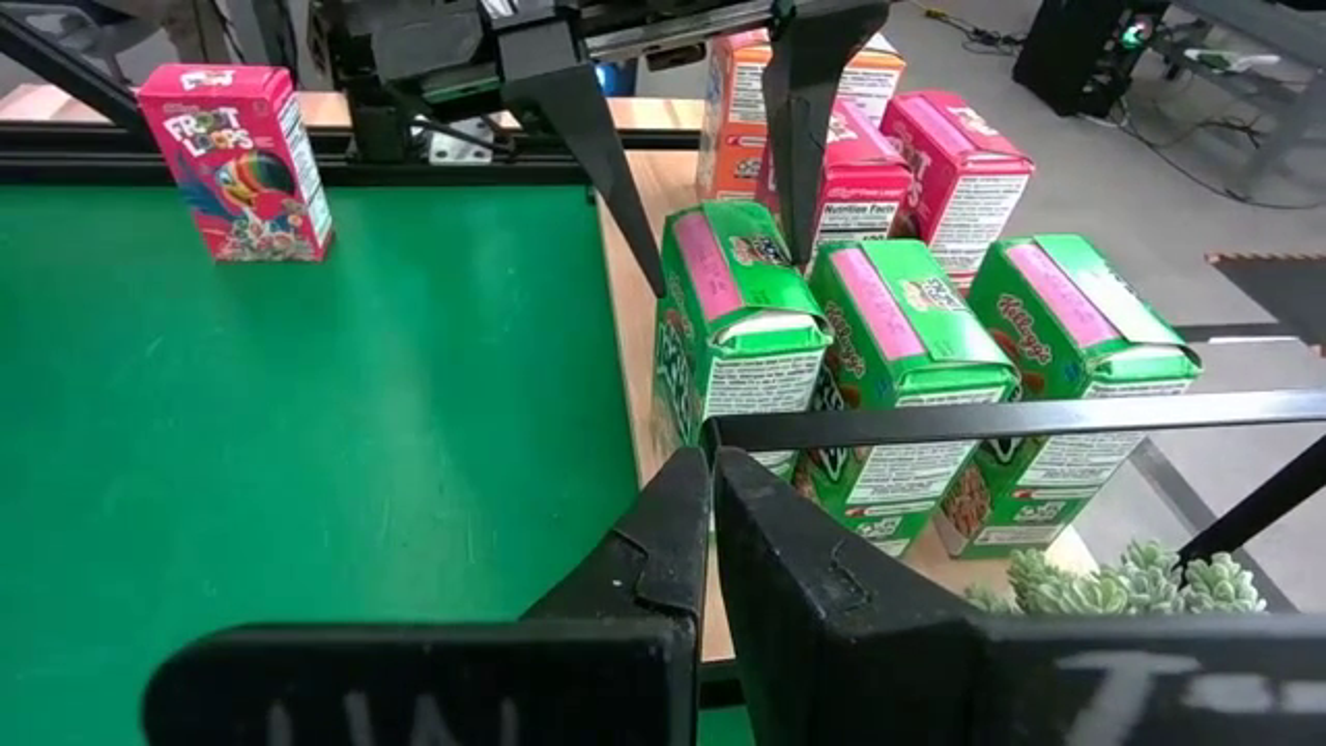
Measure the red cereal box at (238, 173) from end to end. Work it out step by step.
Physical size ≈ 12.4 cm
Endpoints: (208, 65), (263, 260)
Size in pixels = √((263 - 208)² + (260 - 65)²) = 203 px
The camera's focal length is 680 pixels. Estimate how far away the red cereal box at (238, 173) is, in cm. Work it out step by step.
Depth = focal length × physical size / size in pixels = 680 × 12.4 / 203 = 41.5 cm
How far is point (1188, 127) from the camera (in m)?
2.80
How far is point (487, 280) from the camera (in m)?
0.47
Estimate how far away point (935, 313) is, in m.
0.21
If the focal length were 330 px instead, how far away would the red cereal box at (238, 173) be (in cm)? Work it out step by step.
Depth = focal length × physical size / size in pixels = 330 × 12.4 / 203 = 20.2 cm
